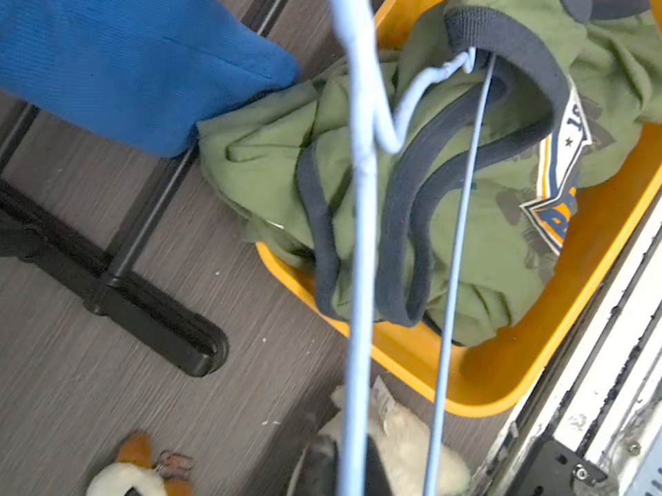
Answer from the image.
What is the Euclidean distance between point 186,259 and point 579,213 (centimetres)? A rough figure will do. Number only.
35

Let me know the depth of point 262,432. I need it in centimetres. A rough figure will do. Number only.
43

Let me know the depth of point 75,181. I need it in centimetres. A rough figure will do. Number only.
45

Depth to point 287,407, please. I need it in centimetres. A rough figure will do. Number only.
43

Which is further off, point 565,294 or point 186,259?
point 186,259

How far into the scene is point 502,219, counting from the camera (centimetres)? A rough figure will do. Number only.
34

